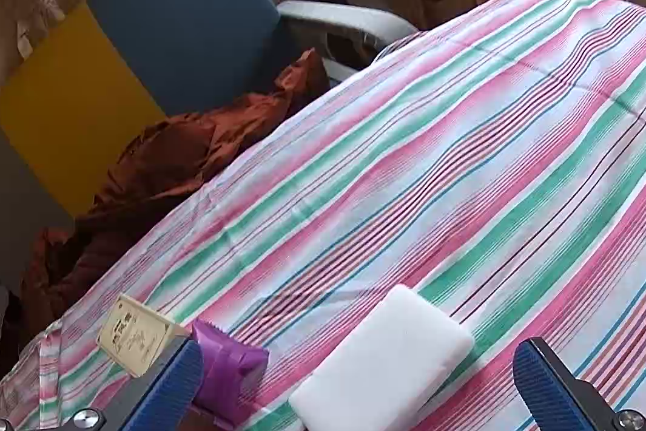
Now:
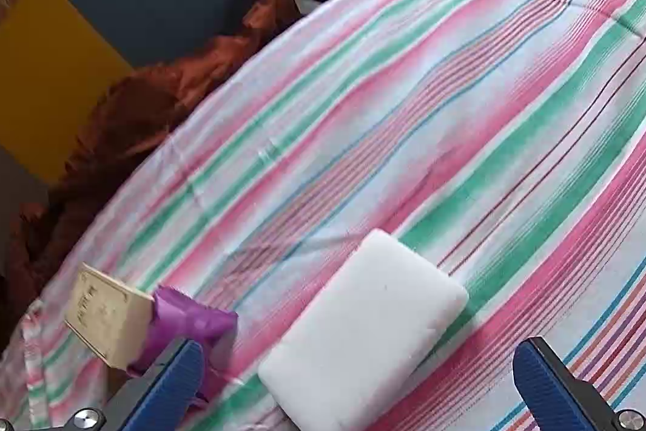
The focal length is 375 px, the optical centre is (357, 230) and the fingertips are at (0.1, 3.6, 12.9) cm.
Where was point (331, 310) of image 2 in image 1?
[357, 349]
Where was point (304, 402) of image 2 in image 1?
[329, 426]
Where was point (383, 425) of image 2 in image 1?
out of view
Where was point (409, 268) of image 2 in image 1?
[425, 316]
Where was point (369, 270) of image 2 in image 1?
[391, 317]
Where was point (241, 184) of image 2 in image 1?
[276, 237]
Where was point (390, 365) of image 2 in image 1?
[406, 395]
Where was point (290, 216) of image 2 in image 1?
[321, 269]
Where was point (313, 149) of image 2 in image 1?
[343, 211]
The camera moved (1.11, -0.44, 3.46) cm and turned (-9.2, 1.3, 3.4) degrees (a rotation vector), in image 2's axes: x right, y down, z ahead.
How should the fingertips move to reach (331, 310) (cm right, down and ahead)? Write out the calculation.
Same point in image 1: (357, 349)
Lens distortion: too large to triangulate
Depth ≈ 17.2 cm
Right of the camera = (x − centre x) × depth ÷ focal length = (331 − 357) × 17.2 ÷ 375 = -1.2 cm
Down from the camera = (y − centre y) × depth ÷ focal length = (310 − 230) × 17.2 ÷ 375 = 3.7 cm
From the fingertips = (right, down, depth) − fingertips = (-1.2, 3.7, 17.2) − (0.1, 3.6, 12.9) = (-1.3, 0.1, 4.3) cm
Between the fingers? no
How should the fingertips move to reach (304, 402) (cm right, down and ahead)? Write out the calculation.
Same point in image 1: (329, 426)
Lens distortion: too large to triangulate
Depth ≈ 15.6 cm
Right of the camera ≈ -2.4 cm
Down from the camera ≈ 7.8 cm
From the fingertips = (right, down, depth) − fingertips = (-2.4, 7.8, 15.6) − (0.1, 3.6, 12.9) = (-2.5, 4.2, 2.7) cm
Between the fingers? no
